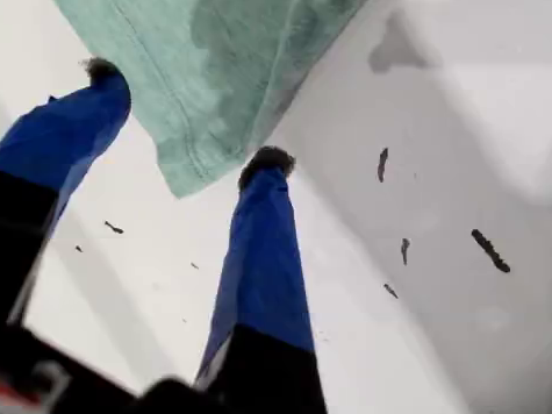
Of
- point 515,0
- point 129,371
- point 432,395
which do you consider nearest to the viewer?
point 515,0

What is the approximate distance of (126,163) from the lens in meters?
0.240

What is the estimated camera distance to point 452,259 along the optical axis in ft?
0.585

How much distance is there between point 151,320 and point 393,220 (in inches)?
5.79

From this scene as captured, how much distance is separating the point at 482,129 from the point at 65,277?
229mm

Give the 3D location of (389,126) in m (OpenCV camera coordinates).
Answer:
(0.033, -0.024, 0.169)

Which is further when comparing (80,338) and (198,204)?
(80,338)

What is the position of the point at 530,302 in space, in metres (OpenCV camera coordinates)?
(0.073, 0.028, 0.171)

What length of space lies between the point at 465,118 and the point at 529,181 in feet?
0.077

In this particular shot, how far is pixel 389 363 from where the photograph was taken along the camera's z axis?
210 mm

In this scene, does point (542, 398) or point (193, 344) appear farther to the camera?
point (193, 344)

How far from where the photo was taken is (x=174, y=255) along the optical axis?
9.79 inches

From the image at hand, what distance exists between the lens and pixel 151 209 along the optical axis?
24.4cm

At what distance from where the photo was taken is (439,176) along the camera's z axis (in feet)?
0.550

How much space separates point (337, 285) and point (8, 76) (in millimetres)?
176

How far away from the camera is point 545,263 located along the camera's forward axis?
0.536 feet

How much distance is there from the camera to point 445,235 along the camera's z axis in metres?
0.176

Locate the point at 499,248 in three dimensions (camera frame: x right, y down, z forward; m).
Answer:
(0.064, 0.012, 0.169)

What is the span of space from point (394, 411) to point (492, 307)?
0.065 meters

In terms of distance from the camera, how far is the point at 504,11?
0.463ft

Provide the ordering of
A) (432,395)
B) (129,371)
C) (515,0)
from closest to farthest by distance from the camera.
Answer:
(515,0), (432,395), (129,371)

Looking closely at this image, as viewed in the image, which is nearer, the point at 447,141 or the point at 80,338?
the point at 447,141

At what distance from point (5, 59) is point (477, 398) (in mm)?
236
